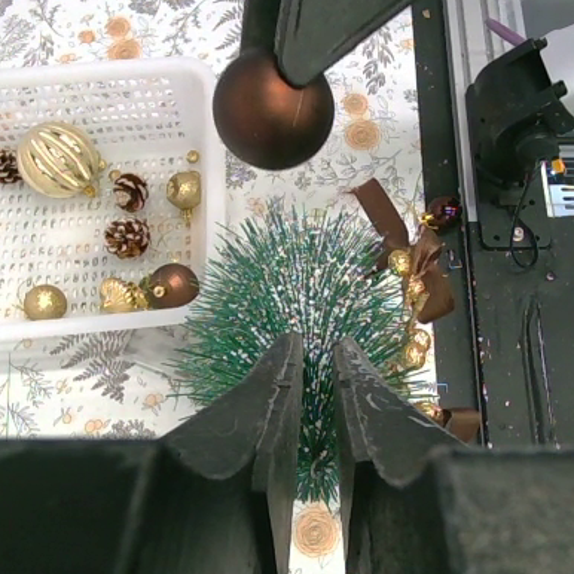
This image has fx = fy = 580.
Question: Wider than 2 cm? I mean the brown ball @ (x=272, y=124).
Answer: yes

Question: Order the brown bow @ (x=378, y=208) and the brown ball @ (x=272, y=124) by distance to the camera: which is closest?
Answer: Going with the brown ball.

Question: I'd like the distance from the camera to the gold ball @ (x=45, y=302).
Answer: It's roughly 54.3 cm from the lens.

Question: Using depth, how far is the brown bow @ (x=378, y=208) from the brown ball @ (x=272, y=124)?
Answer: Around 18.7 cm.

